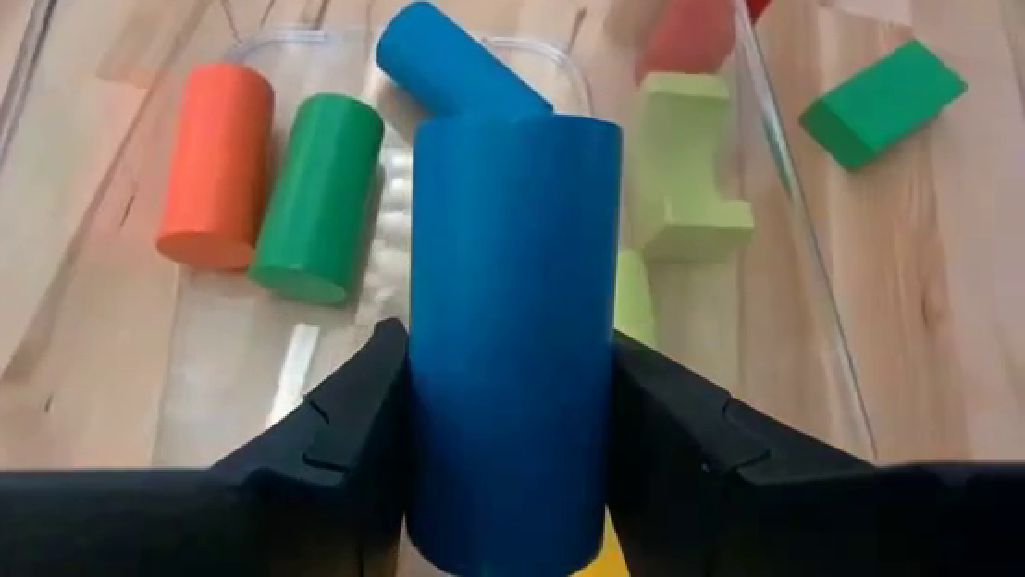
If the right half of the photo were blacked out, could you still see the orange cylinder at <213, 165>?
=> Yes
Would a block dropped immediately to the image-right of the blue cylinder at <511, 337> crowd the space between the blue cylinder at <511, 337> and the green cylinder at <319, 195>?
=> No
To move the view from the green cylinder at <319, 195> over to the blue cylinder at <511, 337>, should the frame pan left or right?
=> Right
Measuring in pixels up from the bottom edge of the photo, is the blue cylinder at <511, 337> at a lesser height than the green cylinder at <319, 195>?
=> Yes
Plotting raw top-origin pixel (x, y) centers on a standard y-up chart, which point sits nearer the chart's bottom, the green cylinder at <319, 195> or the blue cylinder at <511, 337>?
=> The green cylinder
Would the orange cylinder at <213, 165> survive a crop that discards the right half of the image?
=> Yes
